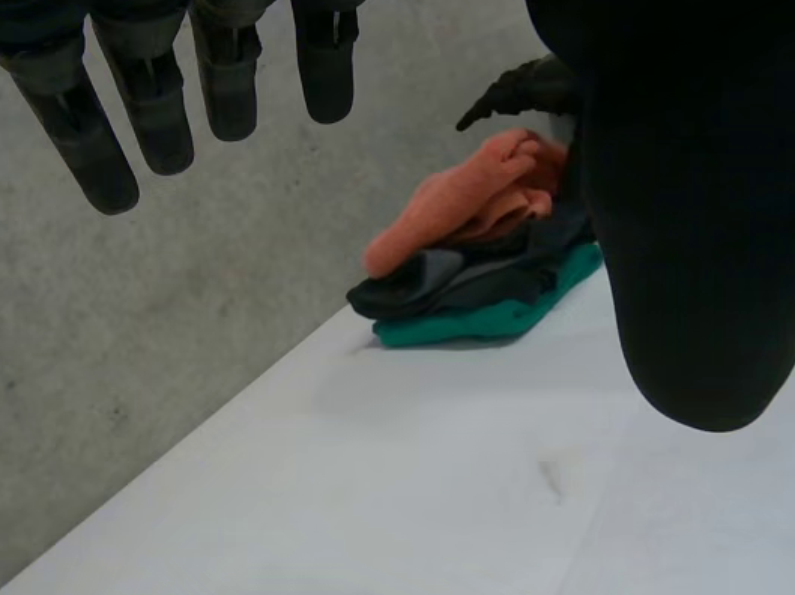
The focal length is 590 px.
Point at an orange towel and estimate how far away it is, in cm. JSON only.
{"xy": [472, 202], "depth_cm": 56.3}
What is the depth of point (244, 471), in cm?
57.0
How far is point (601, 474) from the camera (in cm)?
34.7
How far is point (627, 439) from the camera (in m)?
0.36
